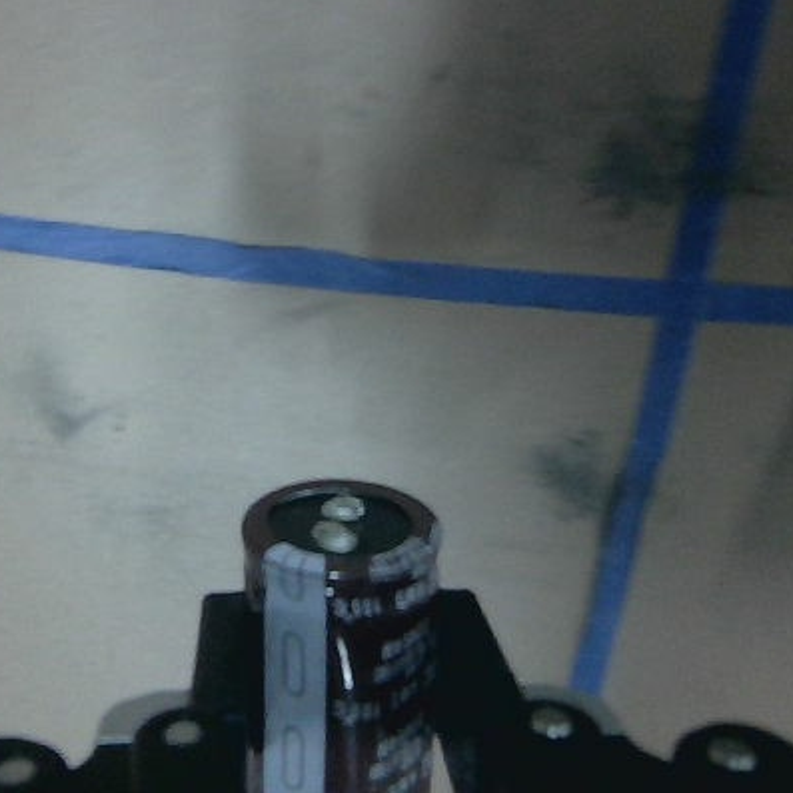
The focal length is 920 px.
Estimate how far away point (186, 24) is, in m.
0.233
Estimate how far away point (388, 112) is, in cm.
23.4
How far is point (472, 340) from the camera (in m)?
0.250
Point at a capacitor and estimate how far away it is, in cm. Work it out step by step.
Location: (342, 552)
Edges: (262, 636), (434, 636)
Size in pixels = 434 − 262 = 172 px
True size ≈ 2.5 cm
Depth = focal length × true size / size in pixels = 920 × 2.5 / 172 = 13.4 cm
